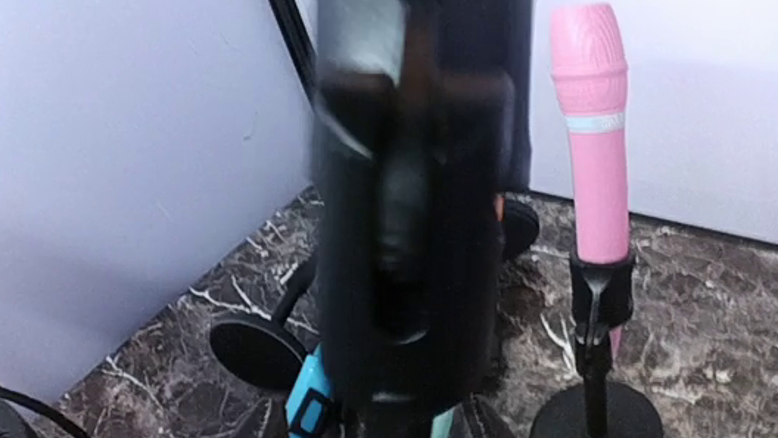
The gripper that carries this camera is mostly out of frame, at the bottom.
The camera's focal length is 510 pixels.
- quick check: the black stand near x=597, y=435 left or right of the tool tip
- right
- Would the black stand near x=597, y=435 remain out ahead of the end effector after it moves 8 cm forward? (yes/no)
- yes
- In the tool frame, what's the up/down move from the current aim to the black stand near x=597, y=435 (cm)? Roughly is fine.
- 24 cm down
